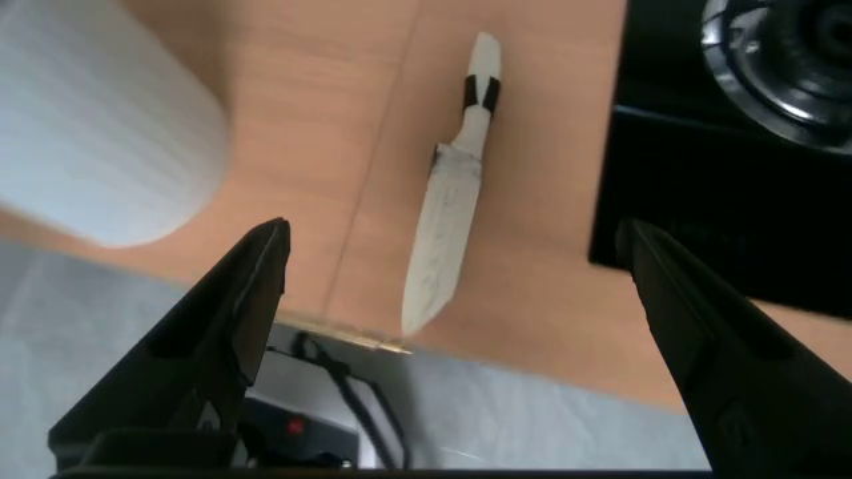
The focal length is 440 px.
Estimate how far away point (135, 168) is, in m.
0.30
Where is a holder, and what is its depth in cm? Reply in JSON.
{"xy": [92, 147], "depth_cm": 26.4}
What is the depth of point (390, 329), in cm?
35.5
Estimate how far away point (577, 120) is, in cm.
39.4
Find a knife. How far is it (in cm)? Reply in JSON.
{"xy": [446, 218], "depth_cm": 36.0}
